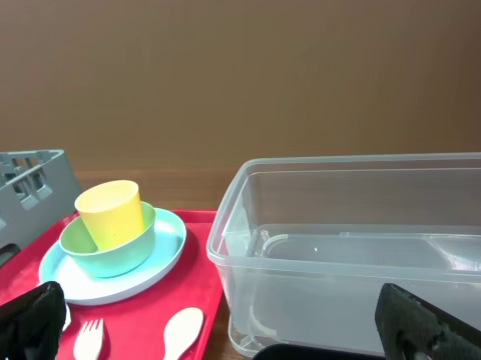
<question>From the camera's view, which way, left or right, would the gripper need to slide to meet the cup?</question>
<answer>Left.</answer>
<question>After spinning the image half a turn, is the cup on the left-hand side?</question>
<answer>No.</answer>
